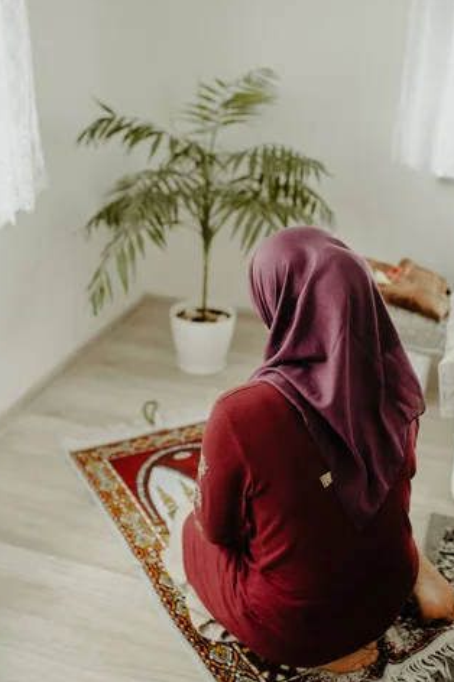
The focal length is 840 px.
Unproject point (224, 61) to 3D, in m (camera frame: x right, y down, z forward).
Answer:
(-0.01, -1.15, 3.46)

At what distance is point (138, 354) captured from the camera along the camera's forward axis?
11.3 ft

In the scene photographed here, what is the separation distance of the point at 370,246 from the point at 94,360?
1259 millimetres

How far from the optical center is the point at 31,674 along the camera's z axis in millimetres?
1916

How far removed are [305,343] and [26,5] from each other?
1557mm

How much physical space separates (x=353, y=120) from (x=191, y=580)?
210cm

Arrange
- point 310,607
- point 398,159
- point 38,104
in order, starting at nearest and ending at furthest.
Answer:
point 310,607, point 38,104, point 398,159

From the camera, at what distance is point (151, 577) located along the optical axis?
2.22m

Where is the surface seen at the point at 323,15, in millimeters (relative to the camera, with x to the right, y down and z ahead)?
(375, -1272, 3275)

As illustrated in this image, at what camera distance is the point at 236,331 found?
3693mm

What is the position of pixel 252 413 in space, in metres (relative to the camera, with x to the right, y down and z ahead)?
(0.05, 0.14, 1.66)

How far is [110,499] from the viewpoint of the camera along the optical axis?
2.53 m

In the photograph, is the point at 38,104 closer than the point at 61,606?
No

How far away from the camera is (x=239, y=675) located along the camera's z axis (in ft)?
6.29

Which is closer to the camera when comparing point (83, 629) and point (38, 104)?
point (83, 629)

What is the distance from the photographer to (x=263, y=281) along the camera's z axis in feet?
5.86

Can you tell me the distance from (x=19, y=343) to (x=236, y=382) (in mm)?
830

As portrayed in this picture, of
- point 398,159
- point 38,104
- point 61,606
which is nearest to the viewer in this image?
point 61,606

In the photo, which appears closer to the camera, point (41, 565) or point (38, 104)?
point (41, 565)

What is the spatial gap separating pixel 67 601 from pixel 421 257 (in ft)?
6.95

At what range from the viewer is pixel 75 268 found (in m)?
3.26

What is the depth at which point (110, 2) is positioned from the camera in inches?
126

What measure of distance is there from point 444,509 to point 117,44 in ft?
7.01
